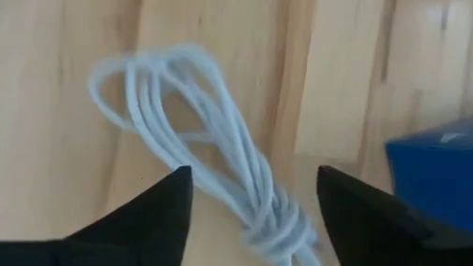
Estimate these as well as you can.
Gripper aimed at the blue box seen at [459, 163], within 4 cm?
No
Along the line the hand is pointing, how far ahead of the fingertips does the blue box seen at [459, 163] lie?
29 mm
